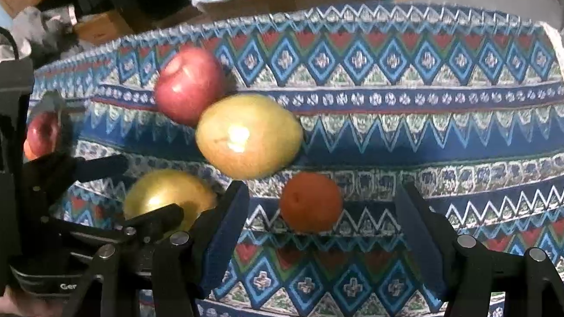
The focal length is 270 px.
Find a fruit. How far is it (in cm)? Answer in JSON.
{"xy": [246, 135], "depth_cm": 18.1}
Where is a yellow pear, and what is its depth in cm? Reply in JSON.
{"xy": [160, 188], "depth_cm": 16.5}
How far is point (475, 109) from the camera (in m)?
0.225
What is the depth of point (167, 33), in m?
0.287
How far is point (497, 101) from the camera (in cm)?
22.3
